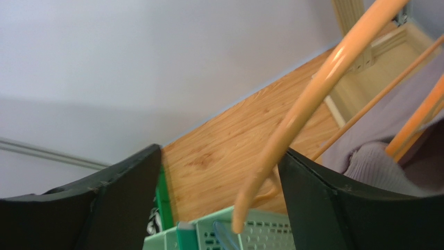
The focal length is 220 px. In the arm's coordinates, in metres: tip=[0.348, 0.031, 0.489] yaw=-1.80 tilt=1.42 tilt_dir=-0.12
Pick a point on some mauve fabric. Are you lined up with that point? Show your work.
Mauve fabric: pixel (375, 156)
Going straight down, the gripper lands at: (347, 215)
Offset right in the image ≈ 0.085 m
Offset up in the image ≈ -0.006 m, ignoring height (the point only appears above the landing spot because of the viewpoint)
Image right, in the arm's axes = (cos(yaw), sin(yaw)) = (cos(-1.80), sin(-1.80)) = (-0.227, -0.974)
Image up, in the arm's axes = (-sin(yaw), cos(yaw)) = (0.974, -0.227)
Move = offset right × image right + offset up × image up = 0.085 × (-0.227, -0.974) + (-0.006) × (0.974, -0.227) = (-0.025, -0.081) m
Goal = tip + move = (0.348, 0.031) + (-0.025, -0.081) = (0.323, -0.050) m
Length of the move = √((-0.025)² + (-0.081)²) = 0.085 m
Lined up (within 0.02 m)? 0.085 ≥ 0.02, so no
